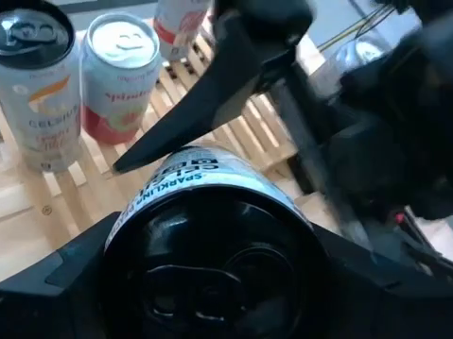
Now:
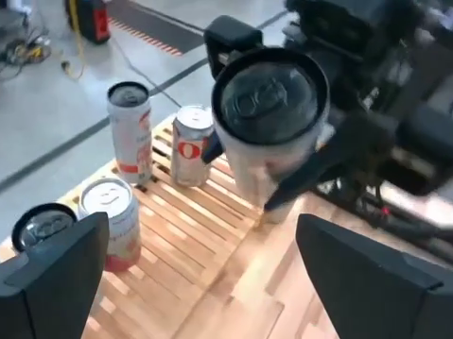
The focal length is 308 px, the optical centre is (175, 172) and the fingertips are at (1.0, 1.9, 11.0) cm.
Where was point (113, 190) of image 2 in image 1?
[137, 36]
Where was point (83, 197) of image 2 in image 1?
[95, 28]
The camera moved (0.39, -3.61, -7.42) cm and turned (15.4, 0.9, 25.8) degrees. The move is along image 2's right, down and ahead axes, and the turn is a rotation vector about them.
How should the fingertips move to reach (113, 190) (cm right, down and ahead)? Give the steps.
In image 1: (137, 36)
Lens distortion: small
Corrected for the turn = (137, 36) rotated by (-15.4, -0.9, -25.8) degrees = (101, 152)
Disparity in y = 152 - 190 = -38 px
Pixels from centre = 152 - 172 = -20 px
Depth = (focal length * move down - pixels from centre * move ahead) / disparity = (308 * (-3.61) - (-20) * (-7.42)) / (-38) = (-1111.88 - 148.4) / (-38) = -1260.28 / (-38) = 33.2 cm
Right of the camera = (x - centre x) * depth / focal length = (113 - 175) * 33.2 / 308 = -6.7 cm
Down from the camera = (y - centre y) * depth / focal length = (190 - 172) * 33.2 / 308 = 1.9 cm
From the fingertips = (right, down, depth) - fingertips = (-6.7, 1.9, 33.2) - (1.0, 1.9, 11.0) = (-7.7, 0.0, 22.2) cm
If I closed now, would that point be between the fingertips? no
